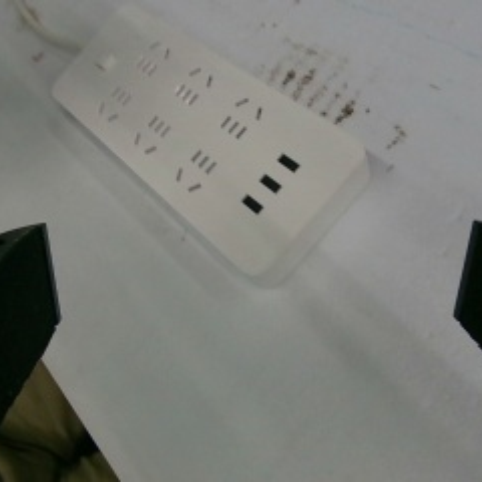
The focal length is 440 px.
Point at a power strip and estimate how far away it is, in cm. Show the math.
Position in the image: (209, 135)
Opposite edges: (159, 195), (256, 79)
Size in the image = √((256 - 159)² + (195 - 79)²) = 151 px
Real size ≈ 8.5 cm
Depth = focal length · real size / size in the image = 440 · 8.5 / 151 = 24.8 cm
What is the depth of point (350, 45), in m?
0.261
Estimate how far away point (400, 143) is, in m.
0.232
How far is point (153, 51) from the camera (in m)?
0.283
